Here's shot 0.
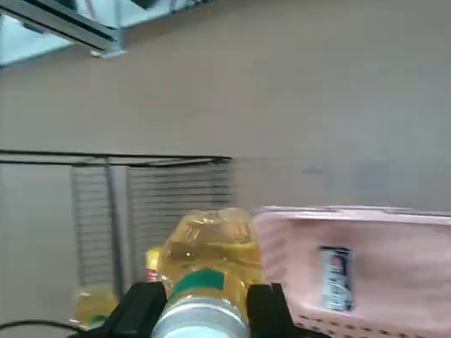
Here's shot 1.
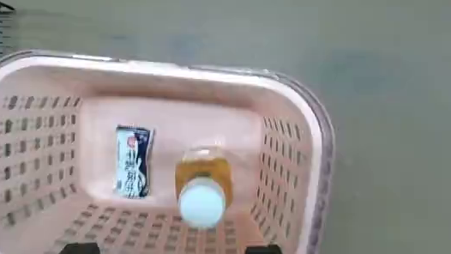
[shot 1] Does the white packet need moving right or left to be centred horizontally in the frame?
Right
